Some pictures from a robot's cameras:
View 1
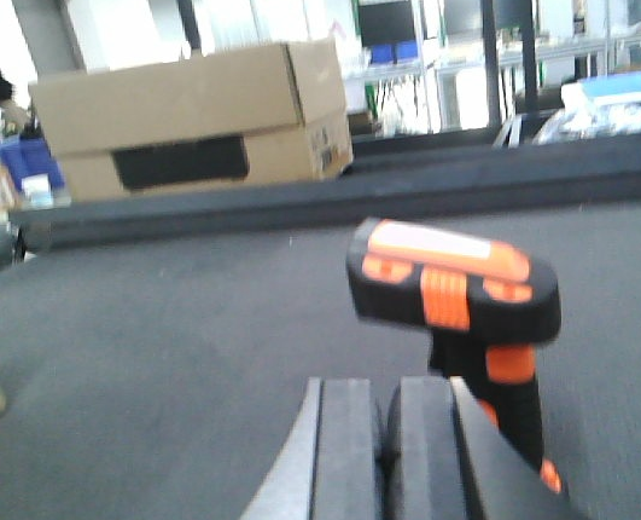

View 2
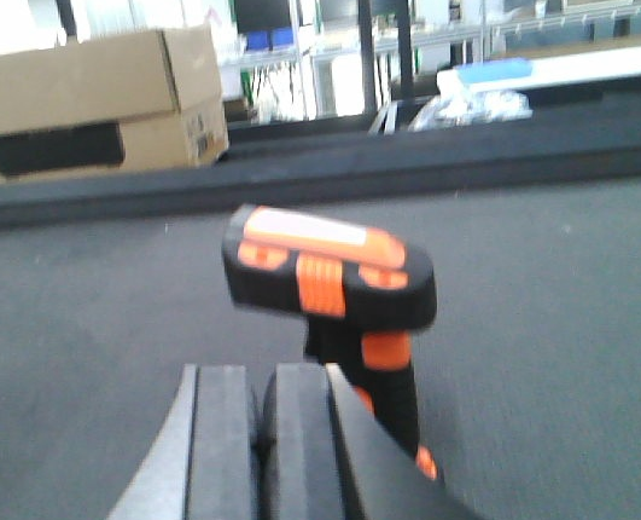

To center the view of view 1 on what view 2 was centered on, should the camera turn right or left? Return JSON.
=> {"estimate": "right"}
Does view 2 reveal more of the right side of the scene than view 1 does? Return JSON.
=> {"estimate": "yes"}
